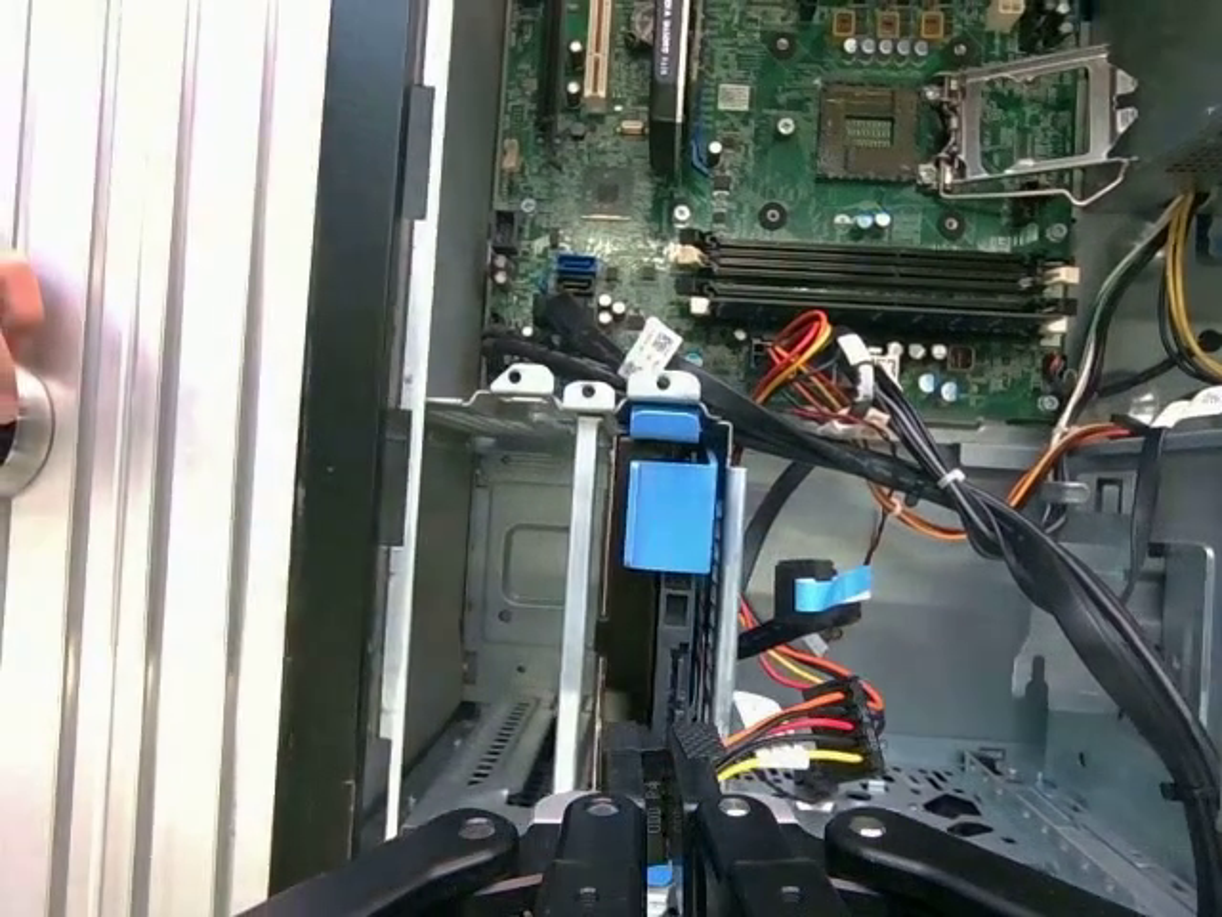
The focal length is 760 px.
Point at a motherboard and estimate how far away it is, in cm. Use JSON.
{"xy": [718, 172], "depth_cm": 32.3}
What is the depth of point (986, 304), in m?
0.308
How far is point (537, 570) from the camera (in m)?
0.338
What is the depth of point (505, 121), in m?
0.329
